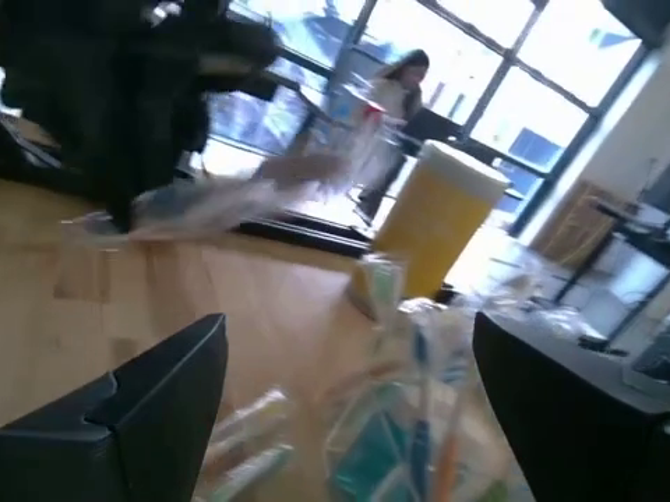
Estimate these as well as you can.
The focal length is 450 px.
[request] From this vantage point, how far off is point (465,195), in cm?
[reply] ~53.3 cm.
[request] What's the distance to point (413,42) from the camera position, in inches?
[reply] ~141.6 in.
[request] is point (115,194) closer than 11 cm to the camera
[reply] No.
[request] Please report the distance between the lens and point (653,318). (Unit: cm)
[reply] ~316.0 cm.
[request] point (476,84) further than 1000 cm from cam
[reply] No.
